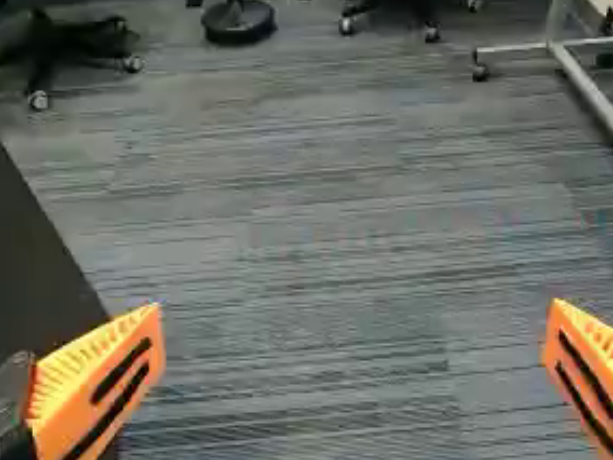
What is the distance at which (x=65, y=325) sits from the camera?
0.923 metres

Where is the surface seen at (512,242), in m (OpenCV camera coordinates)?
(0.536, 0.031, 1.310)

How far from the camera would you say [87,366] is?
15.0 centimetres

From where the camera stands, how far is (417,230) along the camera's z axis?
137.7 centimetres

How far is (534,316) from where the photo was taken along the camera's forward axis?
1159 mm

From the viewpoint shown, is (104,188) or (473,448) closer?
(473,448)

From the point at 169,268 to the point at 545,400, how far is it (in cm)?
94.1

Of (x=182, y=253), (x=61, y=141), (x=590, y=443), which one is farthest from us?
(x=61, y=141)

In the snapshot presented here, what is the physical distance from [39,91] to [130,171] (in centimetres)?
62.2

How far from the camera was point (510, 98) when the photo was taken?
5.718 ft

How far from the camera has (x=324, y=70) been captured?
1995 mm

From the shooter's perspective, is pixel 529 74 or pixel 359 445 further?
pixel 529 74

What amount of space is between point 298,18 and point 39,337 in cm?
194.5

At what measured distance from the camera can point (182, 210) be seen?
1.526 m

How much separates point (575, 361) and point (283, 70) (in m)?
1.995

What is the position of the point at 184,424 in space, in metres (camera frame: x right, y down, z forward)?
(-0.248, 0.393, 1.089)

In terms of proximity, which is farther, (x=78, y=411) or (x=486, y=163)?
(x=486, y=163)

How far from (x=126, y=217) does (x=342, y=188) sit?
24.96 inches

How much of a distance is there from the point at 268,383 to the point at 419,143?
899mm

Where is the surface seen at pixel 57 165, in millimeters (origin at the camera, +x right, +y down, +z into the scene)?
(-820, -219, 1736)

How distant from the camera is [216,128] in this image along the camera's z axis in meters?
1.789

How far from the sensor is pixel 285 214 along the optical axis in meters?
1.470

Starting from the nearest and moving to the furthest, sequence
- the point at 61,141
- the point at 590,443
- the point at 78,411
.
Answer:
the point at 78,411 → the point at 590,443 → the point at 61,141
